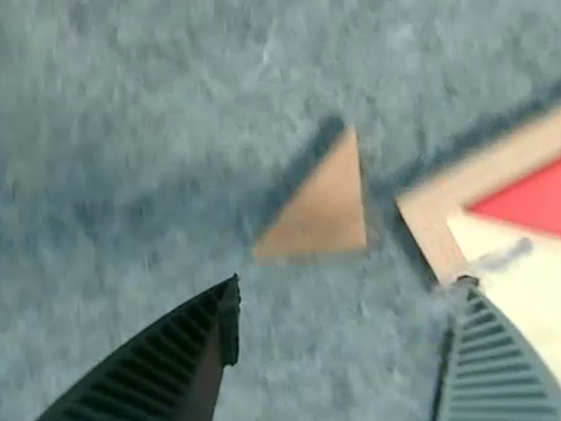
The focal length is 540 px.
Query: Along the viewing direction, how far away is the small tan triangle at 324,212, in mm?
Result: 153 mm
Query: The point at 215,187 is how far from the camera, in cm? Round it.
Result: 16 cm
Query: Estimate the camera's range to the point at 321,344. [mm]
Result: 173 mm
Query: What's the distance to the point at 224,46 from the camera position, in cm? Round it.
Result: 15 cm
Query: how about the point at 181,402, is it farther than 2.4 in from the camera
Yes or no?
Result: yes
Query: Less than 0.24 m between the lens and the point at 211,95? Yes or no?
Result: yes
